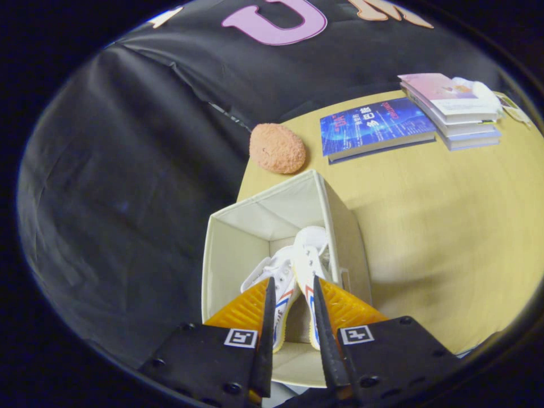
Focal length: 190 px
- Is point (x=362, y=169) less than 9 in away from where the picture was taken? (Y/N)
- N
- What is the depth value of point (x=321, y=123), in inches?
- Approximately 20.2 in.
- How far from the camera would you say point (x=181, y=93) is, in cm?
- I'd estimate 60.6 cm.
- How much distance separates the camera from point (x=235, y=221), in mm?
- Estimated at 326 mm.
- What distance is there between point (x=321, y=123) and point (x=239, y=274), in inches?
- Roughly 20.6 in.
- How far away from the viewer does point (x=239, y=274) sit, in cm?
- Its depth is about 31.2 cm.
